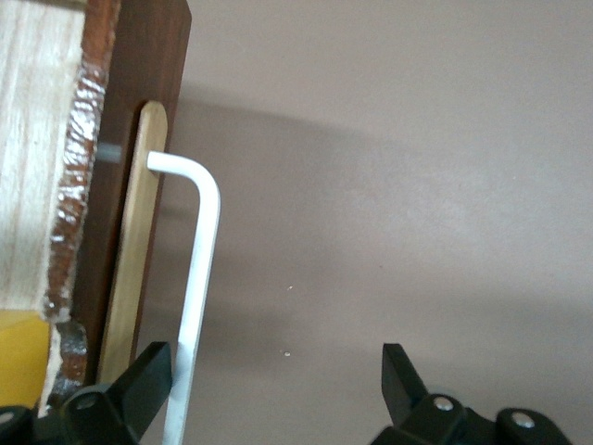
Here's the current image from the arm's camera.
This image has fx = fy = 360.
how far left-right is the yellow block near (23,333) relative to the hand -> 11.7 centimeters left
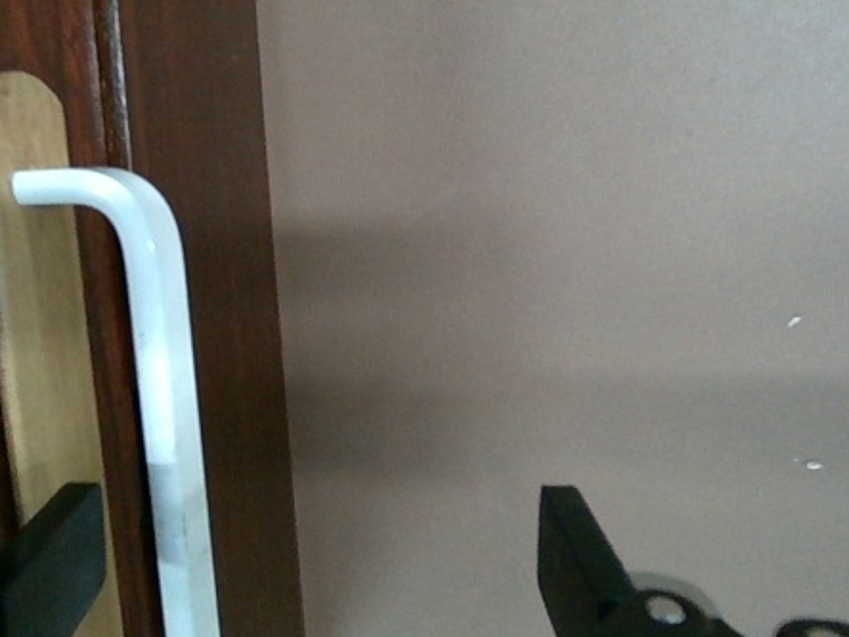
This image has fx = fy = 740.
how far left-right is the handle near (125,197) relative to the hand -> 3.9 centimeters left
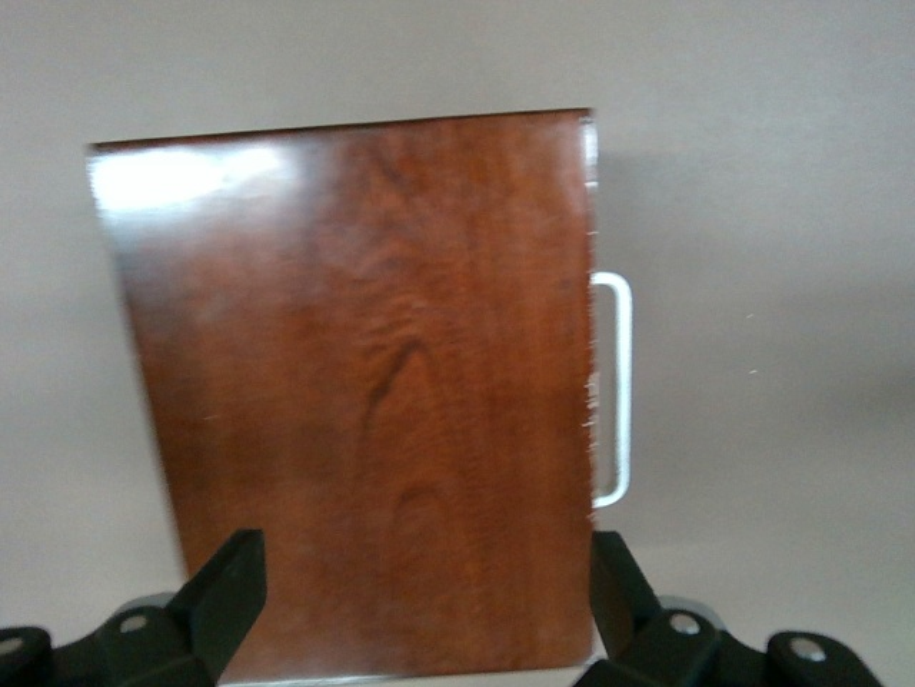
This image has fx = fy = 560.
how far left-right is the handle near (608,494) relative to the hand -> 16.0 centimeters right
